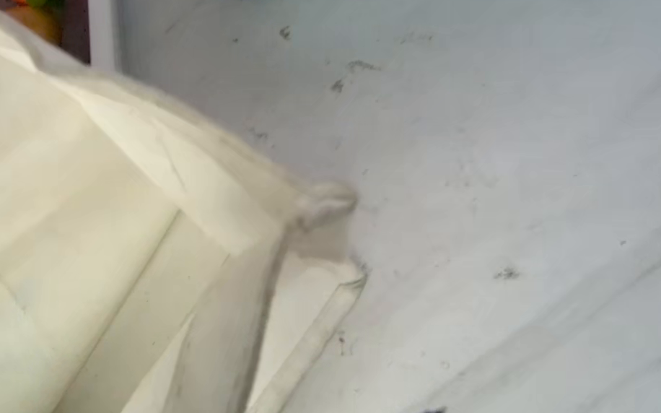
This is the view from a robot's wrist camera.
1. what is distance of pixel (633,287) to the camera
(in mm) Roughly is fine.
301 millimetres
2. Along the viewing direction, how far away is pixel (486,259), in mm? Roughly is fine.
308 millimetres
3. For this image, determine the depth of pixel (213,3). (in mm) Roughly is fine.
356 millimetres
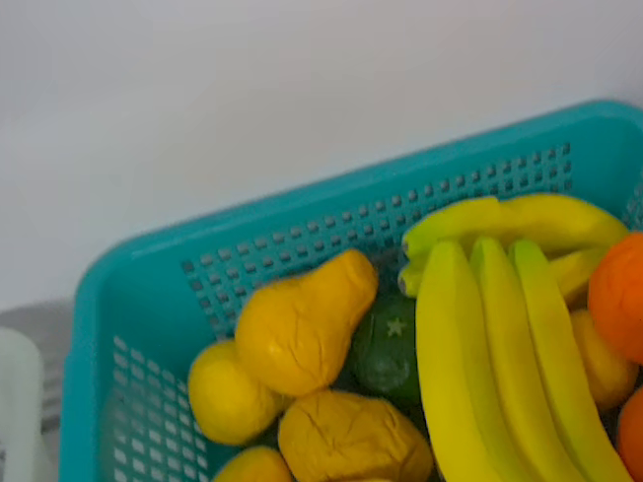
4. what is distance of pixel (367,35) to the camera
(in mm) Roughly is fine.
352 millimetres
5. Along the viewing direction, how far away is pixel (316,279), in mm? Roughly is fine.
390 millimetres
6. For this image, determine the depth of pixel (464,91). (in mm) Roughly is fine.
387 millimetres
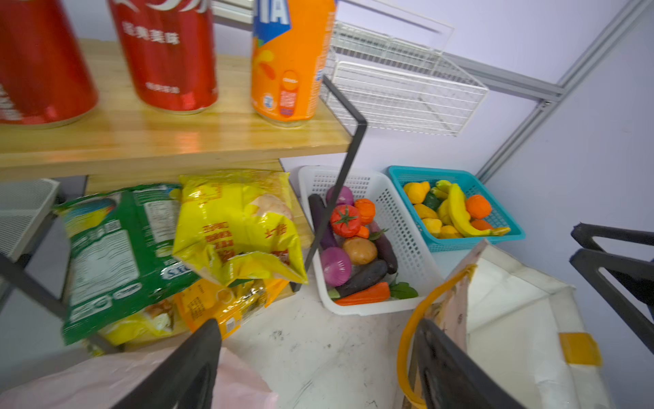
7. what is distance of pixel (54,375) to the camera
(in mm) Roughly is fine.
288 millimetres
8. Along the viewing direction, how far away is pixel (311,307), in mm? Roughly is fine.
471 millimetres
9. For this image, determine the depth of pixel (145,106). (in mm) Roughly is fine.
195 millimetres
